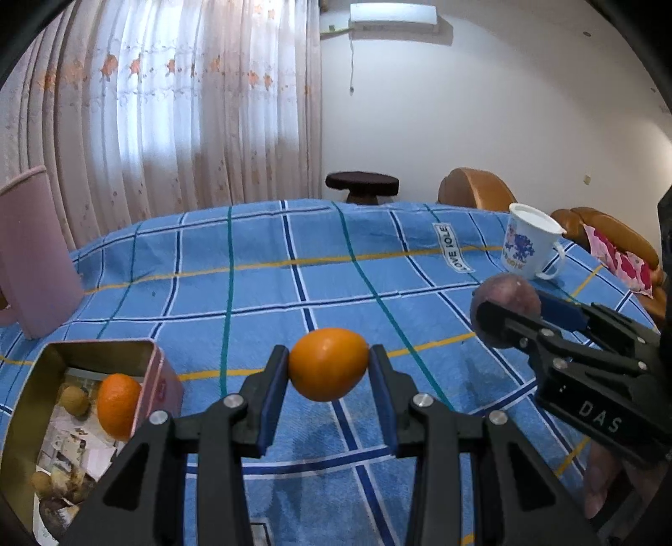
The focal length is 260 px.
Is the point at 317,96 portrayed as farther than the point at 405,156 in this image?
No

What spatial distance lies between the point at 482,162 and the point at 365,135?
115.6 cm

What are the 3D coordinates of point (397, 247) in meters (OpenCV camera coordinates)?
(0.096, -0.055, 0.344)

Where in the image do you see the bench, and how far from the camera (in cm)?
(345,277), 30.3 cm

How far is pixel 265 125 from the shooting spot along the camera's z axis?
56.93 inches

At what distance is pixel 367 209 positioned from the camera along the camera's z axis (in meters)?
0.357

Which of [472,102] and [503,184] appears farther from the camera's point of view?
[472,102]

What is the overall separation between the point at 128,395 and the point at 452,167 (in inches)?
102.08

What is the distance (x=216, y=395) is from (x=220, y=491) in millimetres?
139

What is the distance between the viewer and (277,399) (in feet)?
0.296

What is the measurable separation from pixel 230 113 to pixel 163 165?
0.512 m

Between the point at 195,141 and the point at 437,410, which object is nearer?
the point at 437,410

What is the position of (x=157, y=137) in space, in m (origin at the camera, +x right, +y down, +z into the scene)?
(-0.755, -0.660, 0.800)

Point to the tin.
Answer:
(32, 387)

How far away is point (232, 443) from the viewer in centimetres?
6.0

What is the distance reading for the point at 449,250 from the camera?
13.93 inches

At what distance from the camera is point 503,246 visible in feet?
1.141

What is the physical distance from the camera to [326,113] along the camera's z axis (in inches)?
81.38

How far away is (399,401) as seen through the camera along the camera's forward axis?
0.078m
